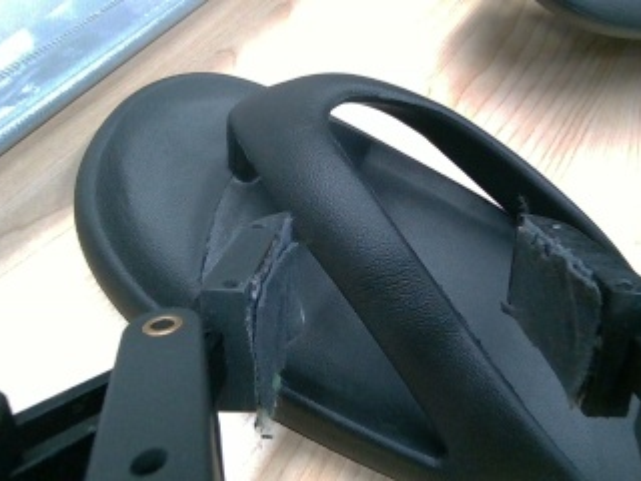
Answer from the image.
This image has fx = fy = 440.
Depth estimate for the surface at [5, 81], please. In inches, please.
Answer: Around 7.8 in
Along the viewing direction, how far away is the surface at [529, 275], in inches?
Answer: Around 3.8 in
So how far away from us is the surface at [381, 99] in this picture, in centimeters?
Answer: Around 14.1 cm
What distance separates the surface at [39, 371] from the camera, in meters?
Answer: Around 0.152 m
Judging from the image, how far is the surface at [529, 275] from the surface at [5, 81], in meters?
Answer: Around 0.222 m
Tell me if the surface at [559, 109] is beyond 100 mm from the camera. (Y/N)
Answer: Y
